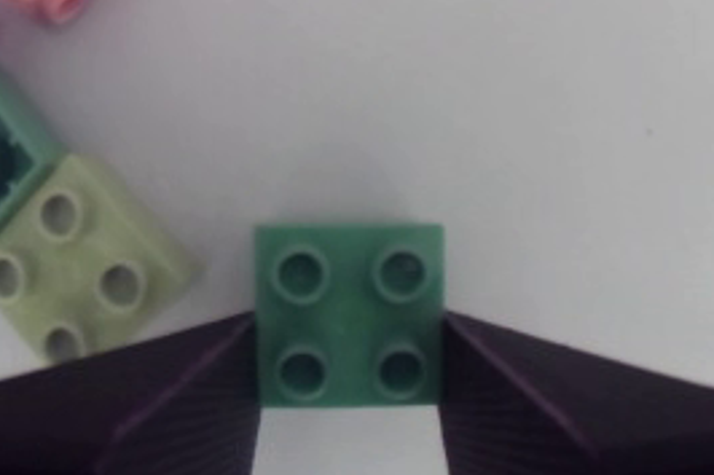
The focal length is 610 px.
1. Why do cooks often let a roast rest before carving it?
Resting helps the meat keep more of its juices when it is cut.
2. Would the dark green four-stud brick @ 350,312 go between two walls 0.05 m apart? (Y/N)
Y
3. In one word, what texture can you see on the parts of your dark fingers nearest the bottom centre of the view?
Ridged
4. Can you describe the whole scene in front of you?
I have a green toy brick with four round studs between my dark gripper fingers, above a plain, pale surface. On the left are a pale yellow-green brick and part of a teal-green one. A bit of something pinkish-red shows in the top left corner.
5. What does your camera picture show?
It shows a green four-stud toy brick between my dark gripper fingers, with a few other toy bricks on a pale surface to the left.
